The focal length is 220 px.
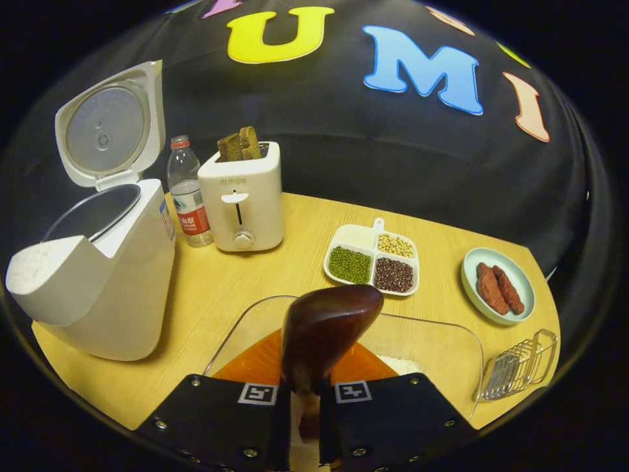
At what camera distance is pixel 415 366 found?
0.602 feet

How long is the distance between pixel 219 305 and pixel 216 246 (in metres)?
0.129

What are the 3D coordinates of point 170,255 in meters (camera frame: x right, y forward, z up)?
(-0.203, 0.248, -0.031)

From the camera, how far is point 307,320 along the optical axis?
6.0cm

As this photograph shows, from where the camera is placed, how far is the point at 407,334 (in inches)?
9.13

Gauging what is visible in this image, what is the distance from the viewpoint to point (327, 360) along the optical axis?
0.065m

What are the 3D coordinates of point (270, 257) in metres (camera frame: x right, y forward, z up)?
(-0.072, 0.343, -0.040)

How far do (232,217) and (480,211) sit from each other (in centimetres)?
66.7

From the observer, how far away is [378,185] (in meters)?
0.553

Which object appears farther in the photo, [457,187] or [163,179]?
[163,179]

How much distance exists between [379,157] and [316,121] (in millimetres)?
195

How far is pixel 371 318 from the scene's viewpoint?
62 mm

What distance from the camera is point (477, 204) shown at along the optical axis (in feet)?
1.613

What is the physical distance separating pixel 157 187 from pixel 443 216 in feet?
2.241

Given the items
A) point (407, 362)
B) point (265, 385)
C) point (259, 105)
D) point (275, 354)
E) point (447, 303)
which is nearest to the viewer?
point (265, 385)

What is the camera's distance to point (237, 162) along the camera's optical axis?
26.8 centimetres

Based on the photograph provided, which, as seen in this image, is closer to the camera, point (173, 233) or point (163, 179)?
point (173, 233)

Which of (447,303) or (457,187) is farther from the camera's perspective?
(457,187)

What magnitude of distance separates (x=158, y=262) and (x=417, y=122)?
2.069 feet

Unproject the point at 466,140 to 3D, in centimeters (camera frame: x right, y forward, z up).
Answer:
(42.0, 40.6, 29.6)

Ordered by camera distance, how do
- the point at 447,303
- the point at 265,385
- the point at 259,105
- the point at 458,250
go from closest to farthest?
the point at 265,385, the point at 447,303, the point at 458,250, the point at 259,105

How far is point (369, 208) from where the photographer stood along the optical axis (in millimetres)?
503

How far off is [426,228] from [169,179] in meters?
0.528
